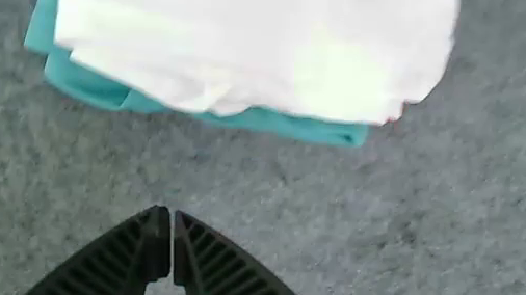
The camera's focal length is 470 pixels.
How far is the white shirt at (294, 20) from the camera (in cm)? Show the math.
True span: about 15.8 cm
Endpoints: (30, 20), (455, 20)
Apparent span = 455 - 30 = 425 px
Distance from the camera = focal length * true span / apparent span = 470 * 15.8 / 425 = 17.5 cm
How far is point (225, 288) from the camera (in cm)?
10.0
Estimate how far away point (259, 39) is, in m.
0.171
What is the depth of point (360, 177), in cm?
26.3
